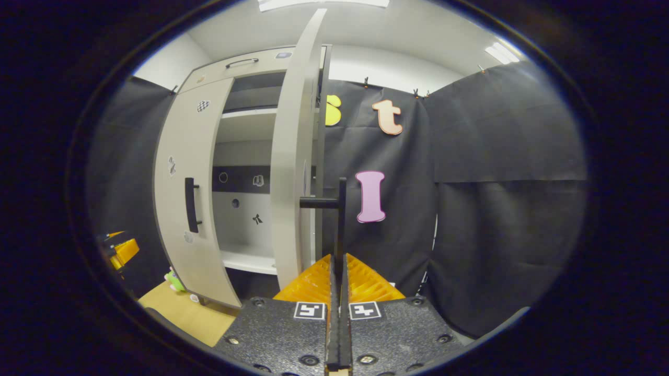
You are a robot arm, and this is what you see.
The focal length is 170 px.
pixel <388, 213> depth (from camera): 94.2 centimeters
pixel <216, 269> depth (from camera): 33.1 centimeters
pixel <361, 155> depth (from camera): 93.0 centimeters
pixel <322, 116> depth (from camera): 32.7 centimeters
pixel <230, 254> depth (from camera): 47.2 centimeters
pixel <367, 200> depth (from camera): 92.3 centimeters
